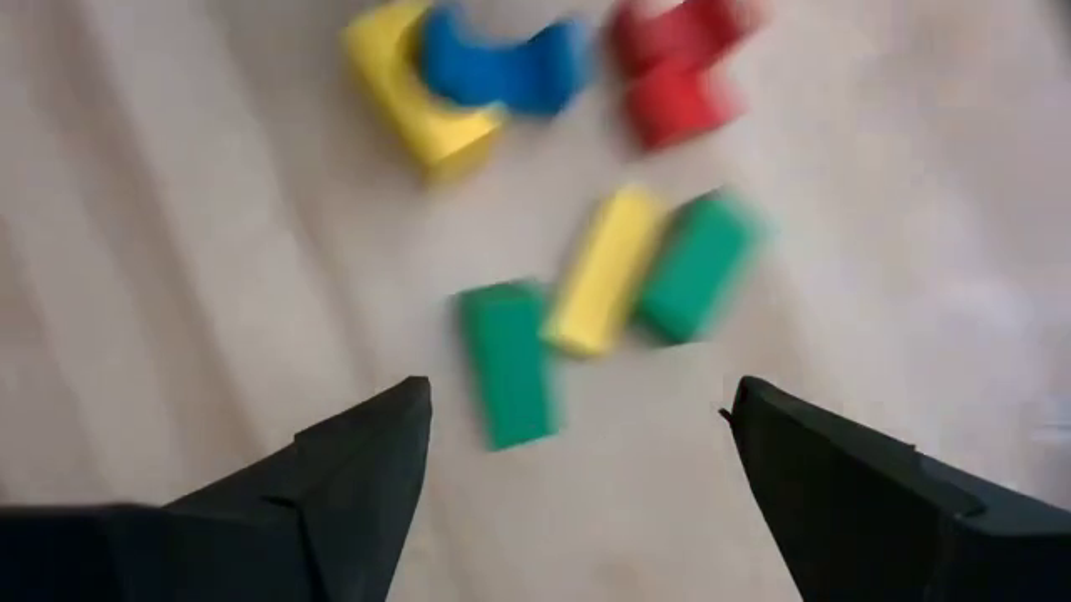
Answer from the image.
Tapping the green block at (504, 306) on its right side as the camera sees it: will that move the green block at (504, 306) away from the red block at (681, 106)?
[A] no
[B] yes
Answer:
B
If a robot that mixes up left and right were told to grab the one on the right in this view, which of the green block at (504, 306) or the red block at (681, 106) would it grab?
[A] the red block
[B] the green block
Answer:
B
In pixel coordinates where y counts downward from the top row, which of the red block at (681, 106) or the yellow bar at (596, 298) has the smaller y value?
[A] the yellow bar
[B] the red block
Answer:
B
